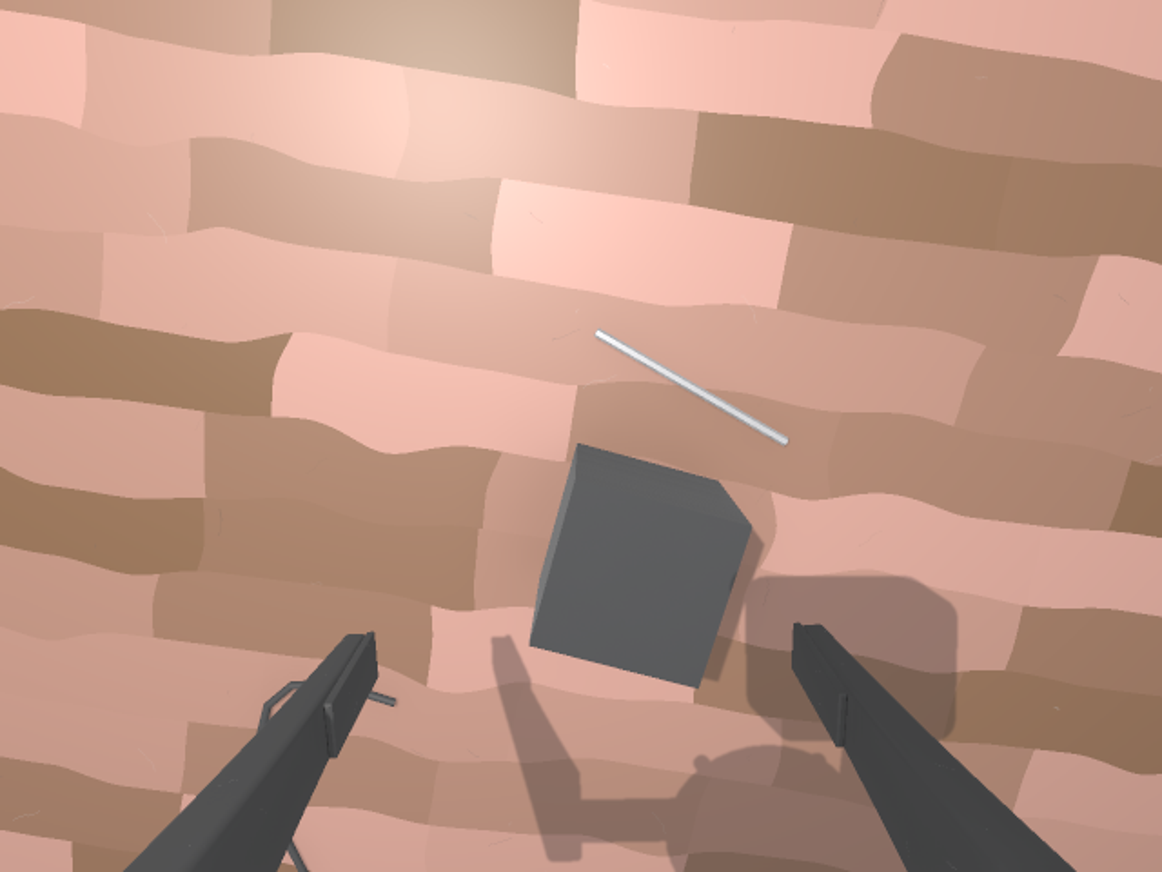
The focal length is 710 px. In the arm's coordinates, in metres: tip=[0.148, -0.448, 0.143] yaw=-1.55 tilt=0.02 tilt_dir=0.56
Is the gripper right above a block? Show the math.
Block: at (638, 567)
Going straight down, the gripper lands at: (584, 577)
Gap right in the picture ≈ 0.016 m
Gap up in the picture ≈ 0.003 m
Picture right, in the arm's axes = (cos(yaw), sin(yaw)) = (cos(-1.55), sin(-1.55)) = (0.021, -1.000)
Picture up, in the arm's axes = (-sin(yaw), cos(yaw)) = (1.000, 0.021)
Move = gap right × picture right + gap up × picture up = 0.016 × (0.021, -1.000) + 0.003 × (1.000, 0.021) = (0.003, -0.016) m
New position = tip + move = (0.148, -0.448) + (0.003, -0.016) = (0.151, -0.464) m
Length of the move = √(0.003² + (-0.016)²) = 0.016 m
Lined up (within 0.02 m)? 0.016 < 0.02, so yes
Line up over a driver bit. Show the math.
Driver bit: at (690, 386)
Going straight down, the gripper lands at: (584, 577)
Gap right in the picture ≈ 0.039 m
Gap up in the picture ≈ 0.051 m
Picture right, in the arm's axes = (cos(yaw), sin(yaw)) = (cos(-1.55), sin(-1.55)) = (0.021, -1.000)
Picture up, in the arm's axes = (-sin(yaw), cos(yaw)) = (1.000, 0.021)
Move = gap right × picture right + gap up × picture up = 0.039 × (0.021, -1.000) + 0.051 × (1.000, 0.021) = (0.052, -0.038) m
New position = tip + move = (0.148, -0.448) + (0.052, -0.038) = (0.200, -0.486) m
Length of the move = √(0.052² + (-0.038)²) = 0.064 m
Lined up before moving (within 0.02 m)? 0.064 ≥ 0.02, so no
